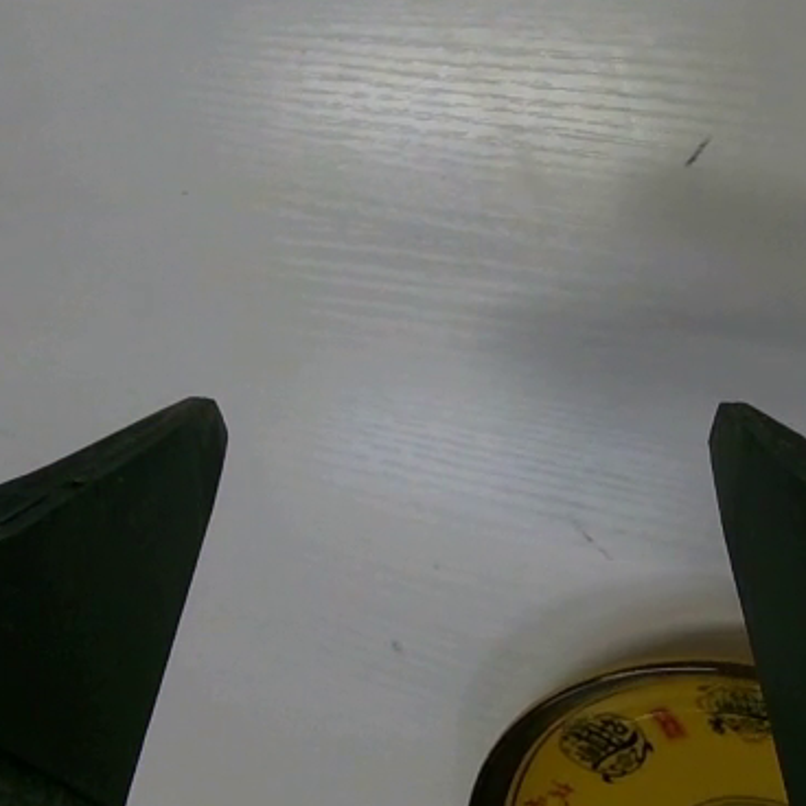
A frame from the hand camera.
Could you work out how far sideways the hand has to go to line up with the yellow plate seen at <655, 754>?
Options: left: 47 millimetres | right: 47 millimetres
right: 47 millimetres
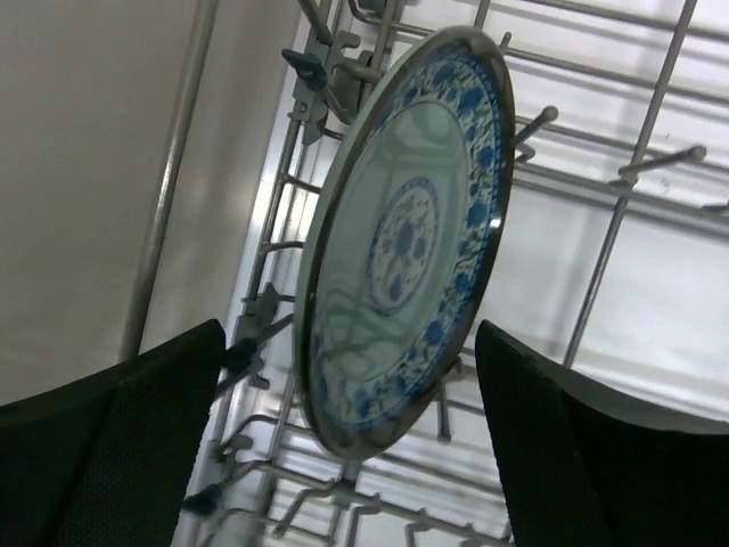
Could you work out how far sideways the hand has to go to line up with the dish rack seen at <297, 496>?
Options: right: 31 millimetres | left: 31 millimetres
left: 31 millimetres
